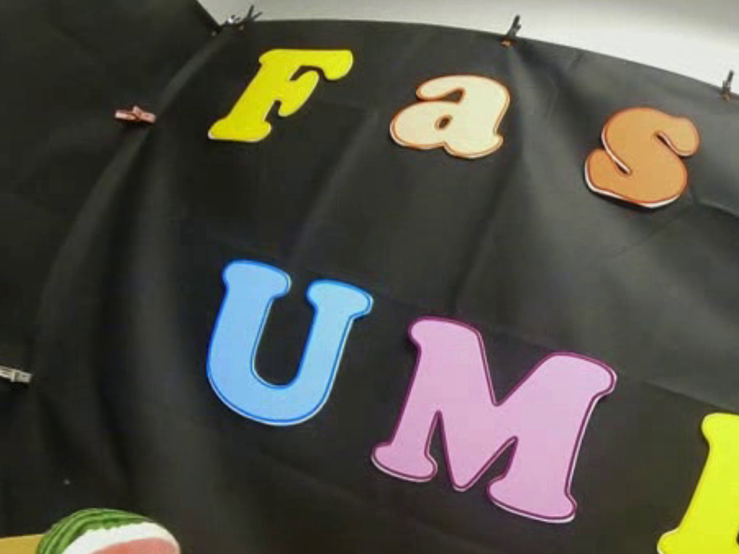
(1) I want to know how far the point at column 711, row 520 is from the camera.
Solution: 64.5 centimeters
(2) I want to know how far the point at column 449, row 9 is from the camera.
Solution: 122.6 centimeters
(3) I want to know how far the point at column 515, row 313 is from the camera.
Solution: 84.9 centimeters
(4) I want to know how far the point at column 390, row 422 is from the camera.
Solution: 86.9 centimeters
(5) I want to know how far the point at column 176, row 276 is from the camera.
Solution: 112.8 centimeters
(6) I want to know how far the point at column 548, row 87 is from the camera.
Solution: 96.6 centimeters
